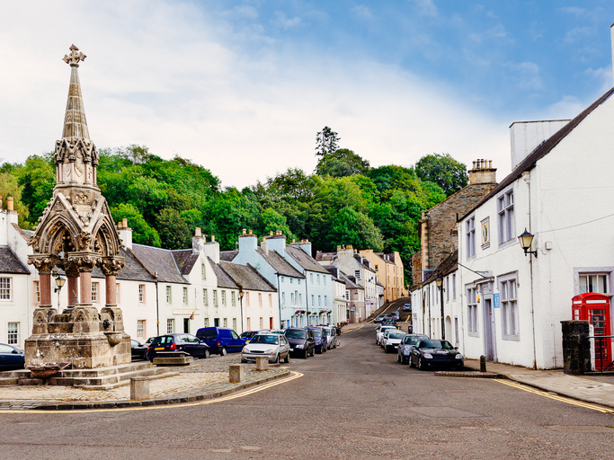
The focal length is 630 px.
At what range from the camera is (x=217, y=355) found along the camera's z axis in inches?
1644

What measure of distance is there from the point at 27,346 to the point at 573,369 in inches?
660

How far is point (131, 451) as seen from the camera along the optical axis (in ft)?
28.7

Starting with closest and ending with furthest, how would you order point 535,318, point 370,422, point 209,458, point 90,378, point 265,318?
point 209,458 < point 370,422 < point 90,378 < point 535,318 < point 265,318

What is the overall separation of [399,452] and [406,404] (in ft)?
18.3

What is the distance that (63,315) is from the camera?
19.8 meters

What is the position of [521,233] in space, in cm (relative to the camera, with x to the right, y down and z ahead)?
(782, 12, 2298)

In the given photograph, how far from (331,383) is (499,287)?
9.90m

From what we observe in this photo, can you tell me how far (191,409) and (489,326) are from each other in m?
18.2

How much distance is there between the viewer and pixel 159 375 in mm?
21295

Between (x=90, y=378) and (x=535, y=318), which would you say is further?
(x=535, y=318)

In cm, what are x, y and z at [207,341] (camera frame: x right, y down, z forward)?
(-658, 738, 4154)

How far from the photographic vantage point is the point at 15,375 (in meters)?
19.4

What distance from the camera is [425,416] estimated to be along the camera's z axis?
12063 millimetres

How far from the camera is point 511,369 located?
2246 cm

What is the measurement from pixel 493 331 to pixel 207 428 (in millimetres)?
19660

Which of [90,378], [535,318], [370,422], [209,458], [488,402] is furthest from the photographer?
[535,318]

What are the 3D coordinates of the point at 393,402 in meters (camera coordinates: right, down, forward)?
(1.97, 3.95, 14.39)

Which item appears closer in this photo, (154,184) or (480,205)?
(480,205)

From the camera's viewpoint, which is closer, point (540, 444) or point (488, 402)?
point (540, 444)

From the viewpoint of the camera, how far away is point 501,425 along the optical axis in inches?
424

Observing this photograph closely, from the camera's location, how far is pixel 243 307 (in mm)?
60010

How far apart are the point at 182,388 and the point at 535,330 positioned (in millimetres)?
12108
